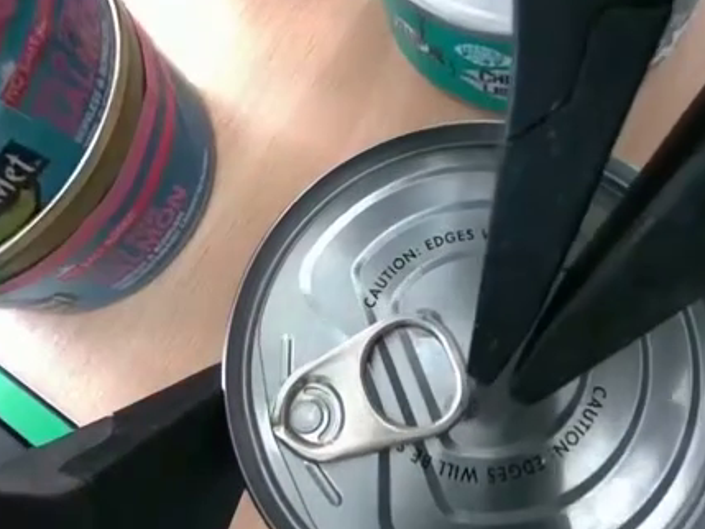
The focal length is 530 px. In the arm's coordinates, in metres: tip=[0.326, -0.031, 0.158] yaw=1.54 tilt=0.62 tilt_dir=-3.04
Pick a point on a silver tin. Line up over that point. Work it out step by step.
Silver tin: pixel (490, 423)
Going straight down, the gripper lands at: (476, 371)
Offset right in the picture ≈ 0.002 m
Offset up in the picture ≈ -0.010 m
Picture right, in the arm's axes = (cos(yaw), sin(yaw)) = (cos(1.54), sin(1.54)) = (0.031, 1.000)
Picture up, in the arm's axes = (-sin(yaw), cos(yaw)) = (-1.000, 0.031)
Move = offset right * picture right + offset up * picture up = 0.002 * (0.031, 1.000) + (-0.010) * (-1.000, 0.031) = (0.010, 0.002) m
Target = tip + move = (0.326, -0.031) + (0.010, 0.002) = (0.336, -0.029) m
Distance to move = sqrt(0.010^2 + 0.002^2) = 0.010 m
Lined up before the move (within 0.02 m)? 0.010 < 0.02, so yes
